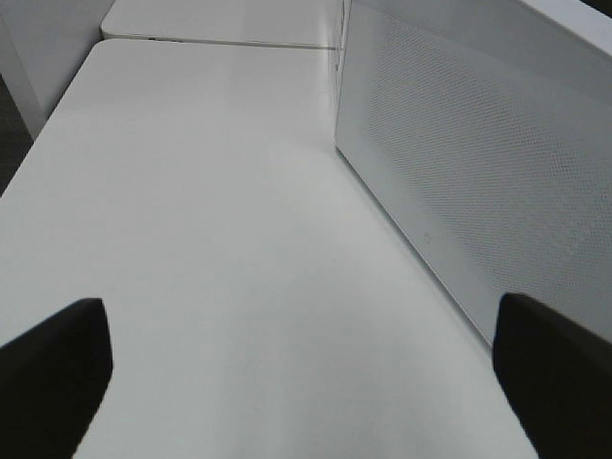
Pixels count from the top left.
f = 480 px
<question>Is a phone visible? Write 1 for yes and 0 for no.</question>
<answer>0</answer>
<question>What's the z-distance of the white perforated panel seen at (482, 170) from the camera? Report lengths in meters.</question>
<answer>0.329 m.</answer>
